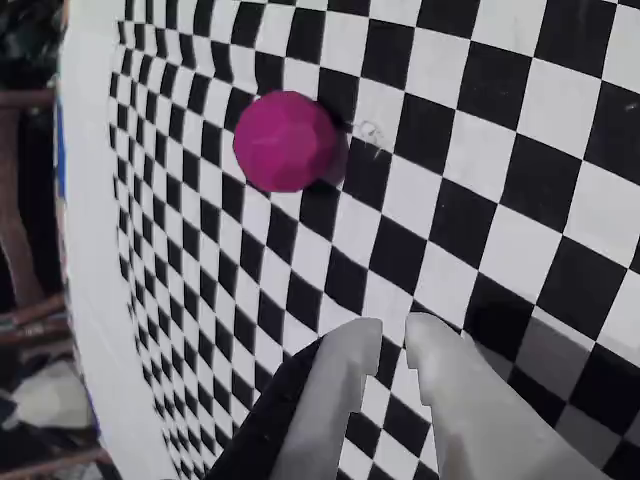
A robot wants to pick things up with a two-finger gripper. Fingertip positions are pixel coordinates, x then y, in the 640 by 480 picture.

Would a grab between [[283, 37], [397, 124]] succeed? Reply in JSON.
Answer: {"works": false, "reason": "slips"}

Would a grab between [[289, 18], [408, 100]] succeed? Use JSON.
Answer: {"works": false, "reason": "misses"}

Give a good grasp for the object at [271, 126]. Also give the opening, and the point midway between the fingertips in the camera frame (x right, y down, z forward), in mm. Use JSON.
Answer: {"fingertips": [[304, 60], [318, 221]], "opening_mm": 56, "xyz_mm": [-16, -33, 183]}

